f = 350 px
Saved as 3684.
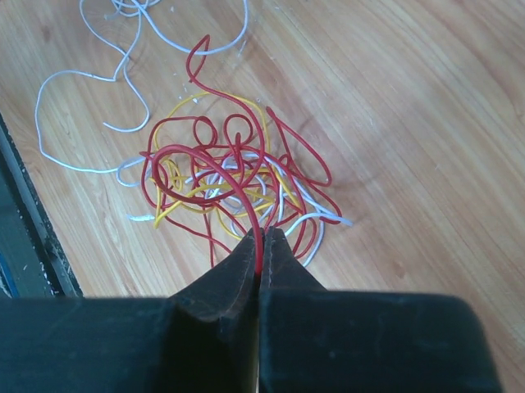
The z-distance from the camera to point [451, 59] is 16.9cm.
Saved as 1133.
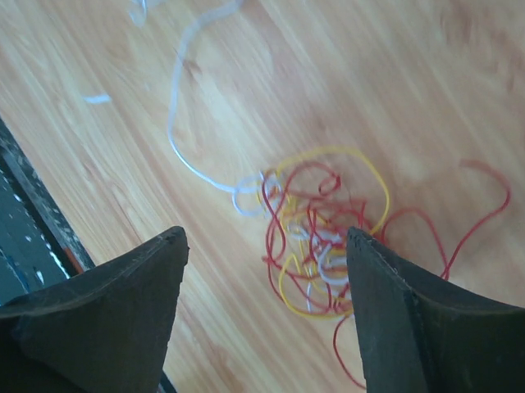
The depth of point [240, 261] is 28.9cm.
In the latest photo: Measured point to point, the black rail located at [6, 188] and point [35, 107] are 9.8cm apart.
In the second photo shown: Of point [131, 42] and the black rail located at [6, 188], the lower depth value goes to point [131, 42].
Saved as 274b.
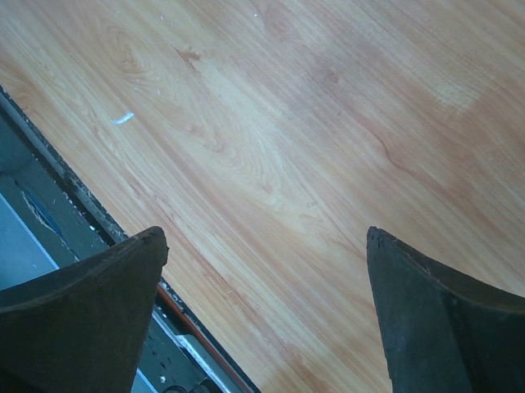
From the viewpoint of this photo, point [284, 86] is 22.2cm away.
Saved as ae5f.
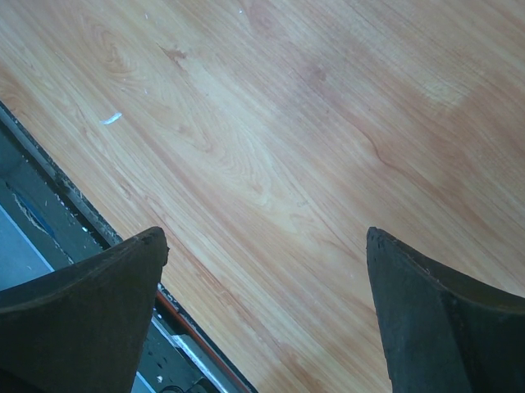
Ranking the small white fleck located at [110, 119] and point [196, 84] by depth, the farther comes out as the small white fleck located at [110, 119].
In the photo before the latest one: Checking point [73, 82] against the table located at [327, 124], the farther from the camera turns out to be point [73, 82].
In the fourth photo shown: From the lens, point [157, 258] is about 14.1cm away.
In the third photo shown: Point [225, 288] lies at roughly 31.4cm from the camera.
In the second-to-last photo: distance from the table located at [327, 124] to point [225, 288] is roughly 17.7cm
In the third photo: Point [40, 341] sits 7.4cm from the camera.
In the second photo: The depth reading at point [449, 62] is 20.6cm.
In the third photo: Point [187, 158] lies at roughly 29.0cm from the camera.
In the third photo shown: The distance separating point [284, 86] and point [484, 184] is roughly 12.8cm.
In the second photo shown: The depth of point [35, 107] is 33.9cm.
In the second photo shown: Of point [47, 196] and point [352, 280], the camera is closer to point [352, 280].
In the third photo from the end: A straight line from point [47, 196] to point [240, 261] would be 21.9cm long.
